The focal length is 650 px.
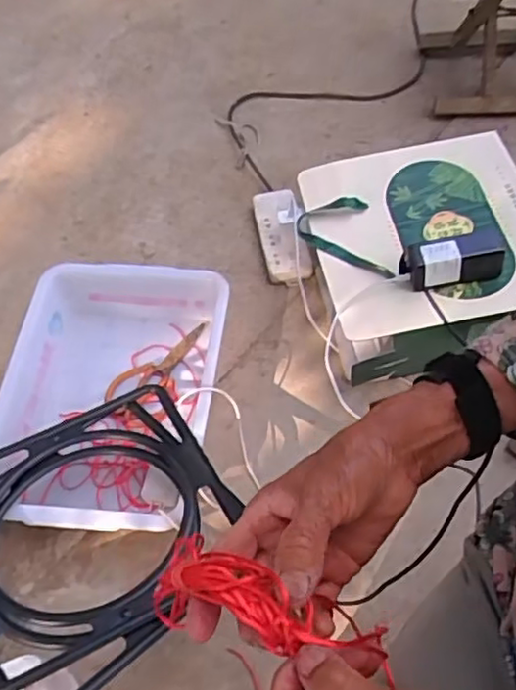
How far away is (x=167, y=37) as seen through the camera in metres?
1.570

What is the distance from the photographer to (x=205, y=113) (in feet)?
4.621

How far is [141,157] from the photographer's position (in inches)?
52.85

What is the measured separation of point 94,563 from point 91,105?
0.977m

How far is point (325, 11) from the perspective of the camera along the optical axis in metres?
1.550

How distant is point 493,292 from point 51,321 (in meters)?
0.687

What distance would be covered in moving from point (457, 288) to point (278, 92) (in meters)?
0.689

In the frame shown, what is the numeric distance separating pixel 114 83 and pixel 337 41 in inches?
19.55

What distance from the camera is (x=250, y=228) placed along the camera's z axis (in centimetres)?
121.5

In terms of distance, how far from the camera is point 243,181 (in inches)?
51.06

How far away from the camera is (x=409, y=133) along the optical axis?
4.306 ft

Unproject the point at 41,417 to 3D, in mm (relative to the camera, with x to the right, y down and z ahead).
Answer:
(-328, 111, 1005)

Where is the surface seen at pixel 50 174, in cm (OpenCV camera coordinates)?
(-41.1, -33.5, 134.6)

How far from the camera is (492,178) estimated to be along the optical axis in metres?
1.064

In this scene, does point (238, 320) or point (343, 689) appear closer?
point (343, 689)

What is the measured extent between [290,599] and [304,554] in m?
0.023

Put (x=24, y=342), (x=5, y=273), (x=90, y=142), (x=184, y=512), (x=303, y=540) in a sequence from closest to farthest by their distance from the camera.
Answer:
(x=303, y=540), (x=184, y=512), (x=24, y=342), (x=5, y=273), (x=90, y=142)

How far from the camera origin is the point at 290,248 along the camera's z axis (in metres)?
1.121

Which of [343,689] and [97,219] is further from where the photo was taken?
[97,219]

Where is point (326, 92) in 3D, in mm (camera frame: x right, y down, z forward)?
(145, -525, 1398)

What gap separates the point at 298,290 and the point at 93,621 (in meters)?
0.622

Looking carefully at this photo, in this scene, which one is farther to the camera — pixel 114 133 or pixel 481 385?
pixel 114 133

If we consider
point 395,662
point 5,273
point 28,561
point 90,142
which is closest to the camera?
point 395,662
